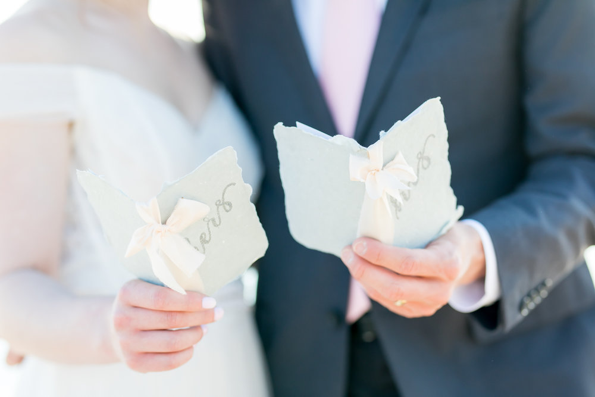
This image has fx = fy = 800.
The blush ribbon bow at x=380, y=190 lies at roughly 54.7 cm from the camera.
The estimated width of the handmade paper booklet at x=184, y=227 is 11.5 cm.
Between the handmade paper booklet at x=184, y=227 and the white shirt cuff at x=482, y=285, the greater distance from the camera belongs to the white shirt cuff.
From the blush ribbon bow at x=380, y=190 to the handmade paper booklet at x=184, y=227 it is 13.7 cm.
